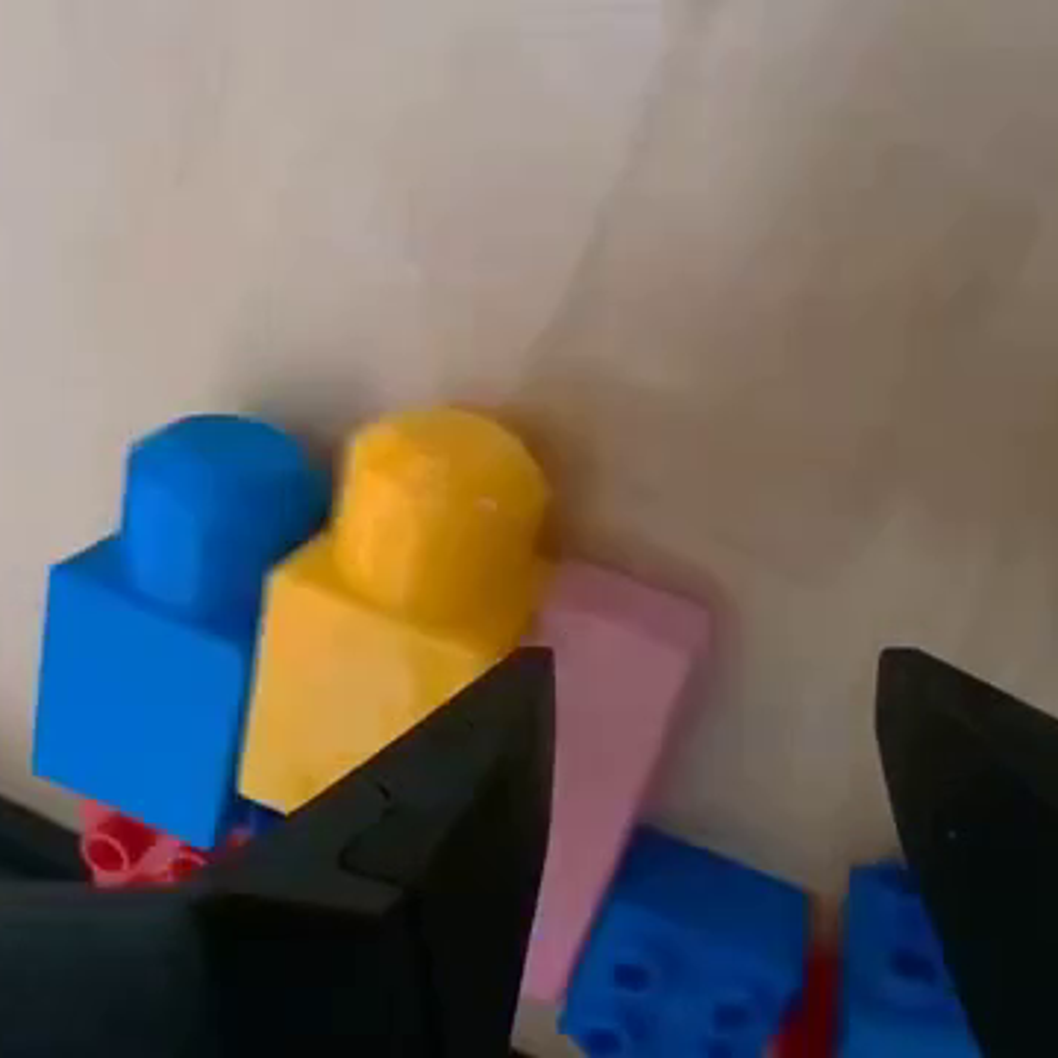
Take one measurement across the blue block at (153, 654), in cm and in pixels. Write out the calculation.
Physical size ≈ 6.1 cm
Edge pixels: (109, 806), (222, 420)
Apparent size = √((222 − 109)² + (806 − 420)²) = 402 px
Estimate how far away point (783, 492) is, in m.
0.133
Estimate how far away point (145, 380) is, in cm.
14.7
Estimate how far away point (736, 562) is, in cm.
13.9
